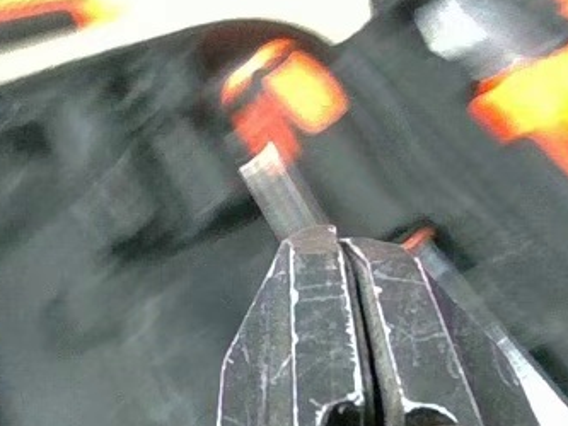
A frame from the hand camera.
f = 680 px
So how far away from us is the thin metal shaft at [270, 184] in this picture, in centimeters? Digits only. 18.2
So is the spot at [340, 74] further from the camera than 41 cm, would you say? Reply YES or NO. NO
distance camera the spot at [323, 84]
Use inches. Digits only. 7.8
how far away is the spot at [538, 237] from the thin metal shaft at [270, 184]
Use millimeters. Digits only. 69
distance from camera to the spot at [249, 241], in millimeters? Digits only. 180
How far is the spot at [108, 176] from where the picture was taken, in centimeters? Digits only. 18.0
